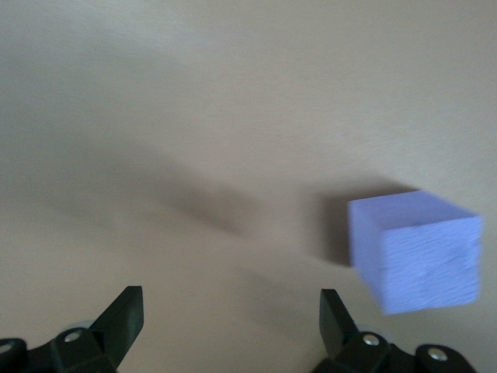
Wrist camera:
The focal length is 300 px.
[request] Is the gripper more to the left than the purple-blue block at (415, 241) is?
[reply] Yes.
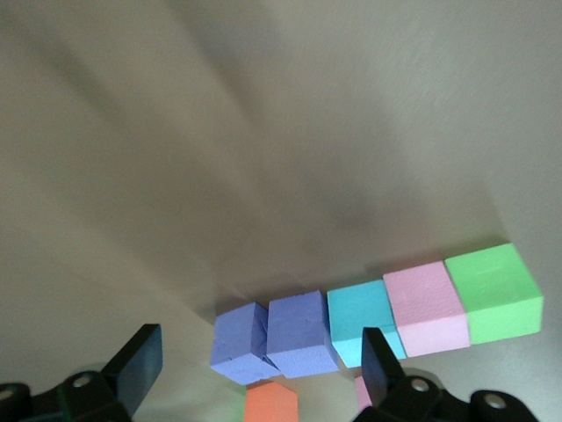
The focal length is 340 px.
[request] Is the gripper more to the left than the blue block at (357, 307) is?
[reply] Yes.
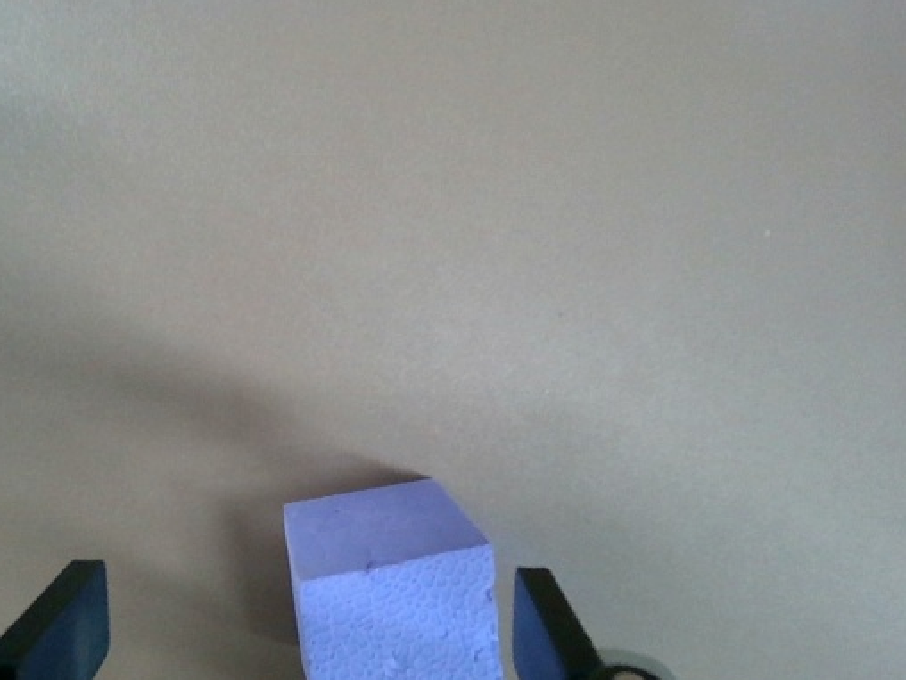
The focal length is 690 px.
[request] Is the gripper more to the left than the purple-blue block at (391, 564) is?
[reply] Yes.
